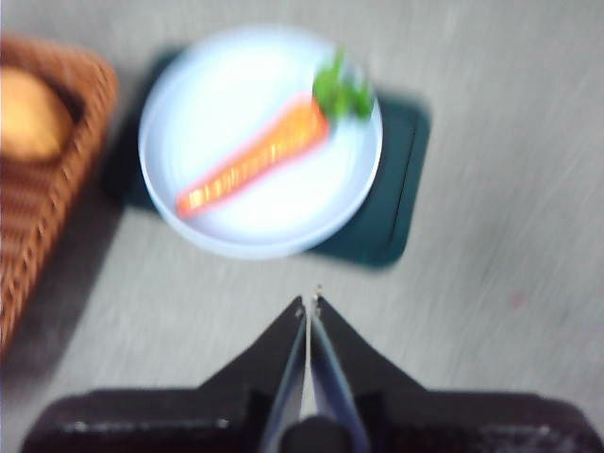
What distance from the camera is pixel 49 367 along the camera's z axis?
32.5cm

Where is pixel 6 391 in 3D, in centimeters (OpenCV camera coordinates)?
(-22.9, 12.5, 31.9)

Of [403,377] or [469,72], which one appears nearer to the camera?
[403,377]

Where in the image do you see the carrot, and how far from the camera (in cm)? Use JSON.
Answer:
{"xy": [254, 159], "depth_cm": 33.2}

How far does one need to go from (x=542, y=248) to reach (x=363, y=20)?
0.265m

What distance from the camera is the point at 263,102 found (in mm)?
373

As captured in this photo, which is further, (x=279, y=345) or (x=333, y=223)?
(x=333, y=223)

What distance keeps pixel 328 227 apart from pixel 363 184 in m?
0.045

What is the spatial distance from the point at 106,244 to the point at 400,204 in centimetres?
24.5

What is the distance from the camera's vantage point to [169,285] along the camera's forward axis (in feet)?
1.121

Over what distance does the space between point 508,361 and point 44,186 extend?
1.299 feet

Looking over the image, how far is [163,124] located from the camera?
0.358 meters

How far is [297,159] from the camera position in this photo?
36.1 cm

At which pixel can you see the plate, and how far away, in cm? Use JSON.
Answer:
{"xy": [218, 93], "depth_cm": 37.4}

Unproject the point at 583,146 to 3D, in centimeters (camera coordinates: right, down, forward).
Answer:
(23.8, -6.8, 37.1)

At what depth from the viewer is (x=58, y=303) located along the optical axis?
1.112 feet

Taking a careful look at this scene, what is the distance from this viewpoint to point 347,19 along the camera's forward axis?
0.415 metres

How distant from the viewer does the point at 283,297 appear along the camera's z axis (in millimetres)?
338
